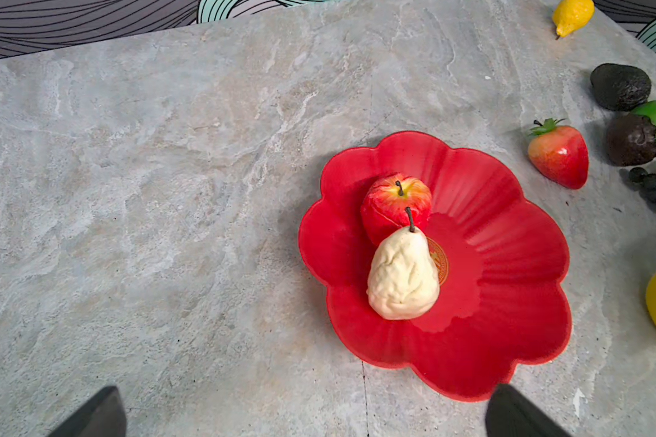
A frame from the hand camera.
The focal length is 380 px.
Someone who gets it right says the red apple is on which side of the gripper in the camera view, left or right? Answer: right
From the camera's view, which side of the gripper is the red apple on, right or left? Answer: right
